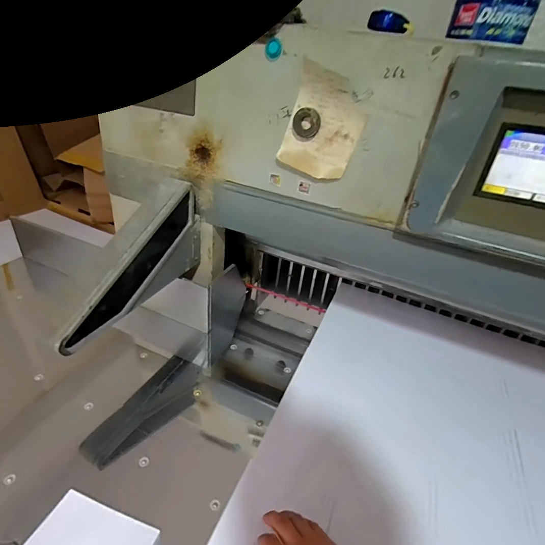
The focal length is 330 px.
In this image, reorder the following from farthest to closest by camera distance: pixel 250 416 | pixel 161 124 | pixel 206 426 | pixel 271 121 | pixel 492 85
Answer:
1. pixel 206 426
2. pixel 250 416
3. pixel 161 124
4. pixel 271 121
5. pixel 492 85

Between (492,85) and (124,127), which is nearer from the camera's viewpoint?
(492,85)

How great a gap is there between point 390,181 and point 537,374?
2.273 ft

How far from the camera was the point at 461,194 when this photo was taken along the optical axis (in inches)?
20.90

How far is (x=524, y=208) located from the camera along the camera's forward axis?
0.517m

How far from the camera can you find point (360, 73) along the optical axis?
519mm

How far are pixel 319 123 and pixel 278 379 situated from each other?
2.663 ft

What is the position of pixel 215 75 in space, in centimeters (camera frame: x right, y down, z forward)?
(-10.4, -35.9, 60.0)

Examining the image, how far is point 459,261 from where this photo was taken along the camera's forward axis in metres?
0.592

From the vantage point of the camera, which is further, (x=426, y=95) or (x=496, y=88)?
(x=426, y=95)

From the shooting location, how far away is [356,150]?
1.864ft

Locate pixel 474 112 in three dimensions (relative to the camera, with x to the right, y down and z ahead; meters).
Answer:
(0.278, -0.220, 0.454)

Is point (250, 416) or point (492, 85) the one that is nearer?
point (492, 85)

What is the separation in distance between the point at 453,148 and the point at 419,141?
5.2 centimetres

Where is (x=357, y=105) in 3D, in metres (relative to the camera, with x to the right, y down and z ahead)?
(0.140, -0.273, 0.539)

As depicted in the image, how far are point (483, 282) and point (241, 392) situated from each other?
74.3 cm

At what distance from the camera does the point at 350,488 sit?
56.0 cm

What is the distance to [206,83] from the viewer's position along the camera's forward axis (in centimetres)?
61.3

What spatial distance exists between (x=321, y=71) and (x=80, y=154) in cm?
218.1

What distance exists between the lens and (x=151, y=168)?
0.751 meters

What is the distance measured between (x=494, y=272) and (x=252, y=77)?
1.793 ft

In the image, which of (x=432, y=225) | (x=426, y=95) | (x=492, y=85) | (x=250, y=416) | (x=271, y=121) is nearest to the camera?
(x=492, y=85)

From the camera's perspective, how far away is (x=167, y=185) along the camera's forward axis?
0.681m
